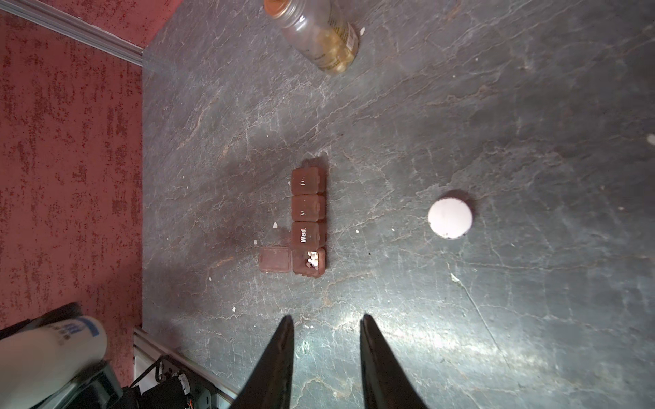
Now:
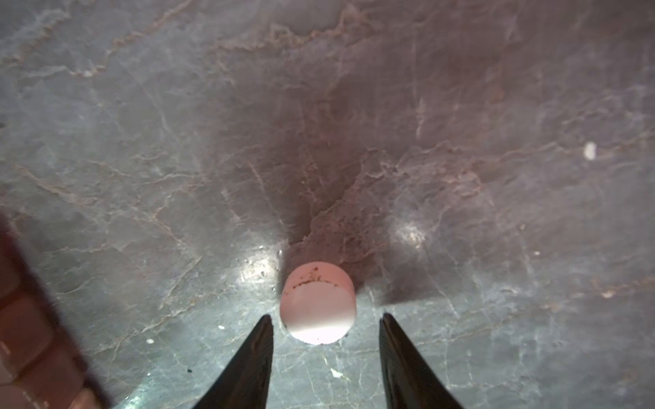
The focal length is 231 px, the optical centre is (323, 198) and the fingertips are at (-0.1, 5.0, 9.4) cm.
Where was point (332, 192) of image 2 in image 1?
[465, 161]
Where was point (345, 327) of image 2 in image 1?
[464, 227]
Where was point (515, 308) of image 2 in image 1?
[609, 252]
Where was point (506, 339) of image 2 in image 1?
[603, 281]
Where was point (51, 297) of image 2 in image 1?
[328, 201]
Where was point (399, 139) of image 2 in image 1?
[506, 135]
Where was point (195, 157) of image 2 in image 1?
[404, 145]
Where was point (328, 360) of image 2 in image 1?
[449, 265]
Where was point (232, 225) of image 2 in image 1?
[412, 175]
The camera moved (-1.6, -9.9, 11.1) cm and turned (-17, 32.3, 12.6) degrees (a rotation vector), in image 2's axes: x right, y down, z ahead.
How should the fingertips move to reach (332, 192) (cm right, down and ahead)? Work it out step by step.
Match in image 1: (465, 161)
Lens distortion: small
Corrected for the turn = (465, 161) rotated by (17, -32.3, -12.6) degrees = (308, 80)
Parallax in y = 80 - 192 = -112 px
Pixels from centre = 80 - 198 = -118 px
Depth = (focal length * move down - pixels from centre * move ahead) / parallax = (231 * (-9.9) - (-118) * 11.1) / (-112) = (-2286.9 - (-1309.8)) / (-112) = -977.1 / (-112) = 8.7 cm
Right of the camera = (x - centre x) * depth / focal length = (332 - 323) * 8.7 / 231 = 0.3 cm
Down from the camera = (y - centre y) * depth / focal length = (192 - 198) * 8.7 / 231 = -0.2 cm
Offset = (right, down, depth) - fingertips = (0.3, -0.2, 8.7) - (-0.1, 5.0, 9.4) = (0.4, -5.2, -0.7) cm
If I closed now, would that point be between the fingertips? no
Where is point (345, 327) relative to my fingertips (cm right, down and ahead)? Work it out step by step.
Match in image 1: (464, 227)
Lens distortion: small
Corrected for the turn = (464, 227) rotated by (17, -32.3, -12.6) degrees = (316, 143)
Parallax in y = 143 - 327 = -184 px
Pixels from centre = 143 - 198 = -55 px
Depth = (focal length * move down - pixels from centre * move ahead) / parallax = (231 * (-9.9) - (-55) * 11.1) / (-184) = (-2286.9 - (-610.5)) / (-184) = -1676.4 / (-184) = 9.1 cm
Right of the camera ≈ 0.9 cm
Down from the camera ≈ 4.8 cm
Offset = (right, down, depth) - fingertips = (0.9, 4.8, 9.1) - (-0.1, 5.0, 9.4) = (1.0, -0.2, -0.3) cm
If I closed now, would that point be between the fingertips? yes
